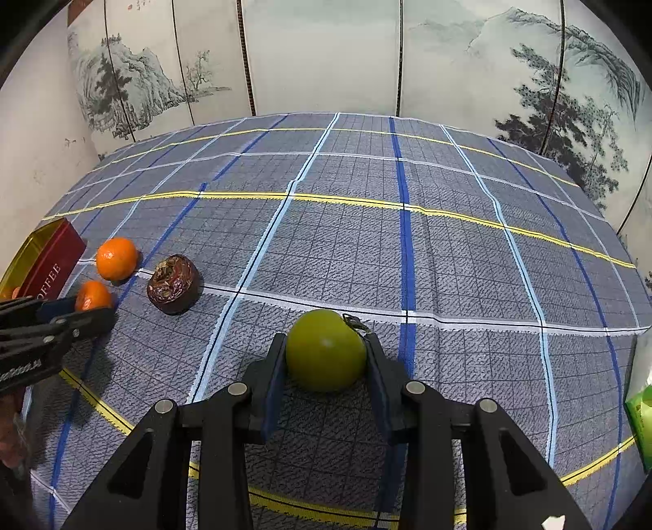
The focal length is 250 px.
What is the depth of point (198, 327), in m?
0.138
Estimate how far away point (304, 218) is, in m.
0.198
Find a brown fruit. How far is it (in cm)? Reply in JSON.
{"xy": [174, 283], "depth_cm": 13.6}
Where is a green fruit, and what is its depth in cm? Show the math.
Position in the image: (325, 350)
Opposite edges: (285, 350), (366, 350)
Size in the image = 366 - 285 = 81 px
Physical size ≈ 3.3 cm
Distance = focal length * physical size / size in the image = 250 * 3.3 / 81 = 10.2 cm
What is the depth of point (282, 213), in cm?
20.4
